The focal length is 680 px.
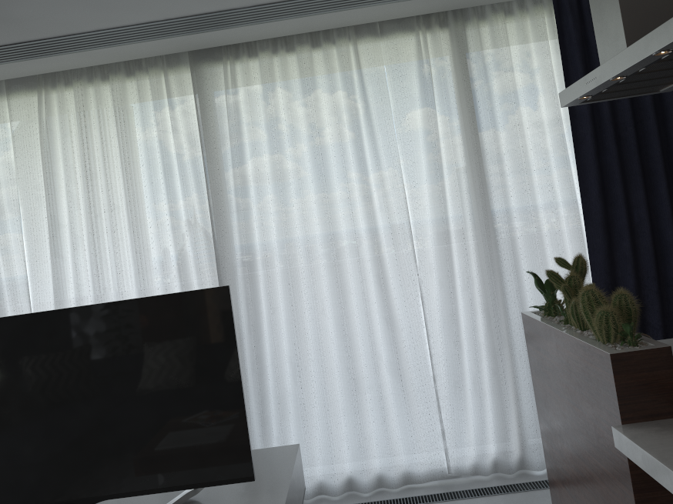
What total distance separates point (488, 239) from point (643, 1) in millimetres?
1672

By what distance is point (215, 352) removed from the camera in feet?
8.19

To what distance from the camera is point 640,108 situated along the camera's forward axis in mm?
3719

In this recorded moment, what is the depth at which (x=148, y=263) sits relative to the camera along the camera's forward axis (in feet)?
12.7

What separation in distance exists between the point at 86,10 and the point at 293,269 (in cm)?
171

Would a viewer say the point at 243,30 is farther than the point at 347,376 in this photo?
No

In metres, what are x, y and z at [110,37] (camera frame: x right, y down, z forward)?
(-1.13, -1.07, 3.28)

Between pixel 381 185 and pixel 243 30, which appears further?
pixel 381 185

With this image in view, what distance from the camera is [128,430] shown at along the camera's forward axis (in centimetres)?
251

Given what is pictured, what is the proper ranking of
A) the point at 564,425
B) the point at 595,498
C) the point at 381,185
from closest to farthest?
1. the point at 595,498
2. the point at 564,425
3. the point at 381,185

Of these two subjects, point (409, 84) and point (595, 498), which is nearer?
point (595, 498)

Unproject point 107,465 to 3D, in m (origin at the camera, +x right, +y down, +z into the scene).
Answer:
(-0.83, 0.77, 2.52)

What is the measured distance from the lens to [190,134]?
3820 mm

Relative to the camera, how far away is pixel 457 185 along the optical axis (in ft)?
12.4

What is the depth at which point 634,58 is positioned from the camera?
2033 millimetres

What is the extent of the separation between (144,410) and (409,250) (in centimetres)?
179

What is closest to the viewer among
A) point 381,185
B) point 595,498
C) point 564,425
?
point 595,498

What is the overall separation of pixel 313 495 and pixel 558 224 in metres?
2.00

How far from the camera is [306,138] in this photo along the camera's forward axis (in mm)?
3832

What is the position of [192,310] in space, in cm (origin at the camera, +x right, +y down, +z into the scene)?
(-52, 21, 249)

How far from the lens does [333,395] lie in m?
3.84

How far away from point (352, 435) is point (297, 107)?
185cm

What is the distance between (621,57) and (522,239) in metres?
1.78
